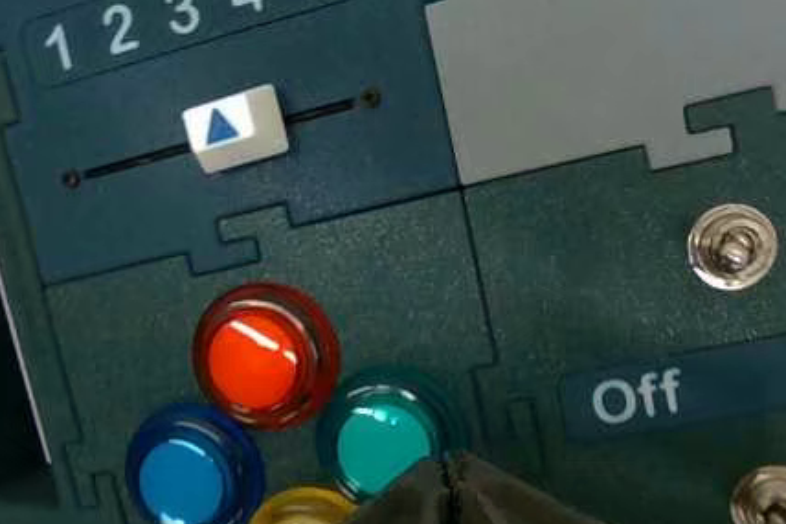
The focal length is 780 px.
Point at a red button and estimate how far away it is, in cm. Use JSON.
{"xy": [265, 344], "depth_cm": 16.4}
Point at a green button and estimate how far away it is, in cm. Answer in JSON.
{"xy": [390, 431], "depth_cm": 16.2}
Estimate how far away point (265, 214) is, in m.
0.168
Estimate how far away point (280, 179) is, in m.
0.167
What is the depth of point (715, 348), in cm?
15.7
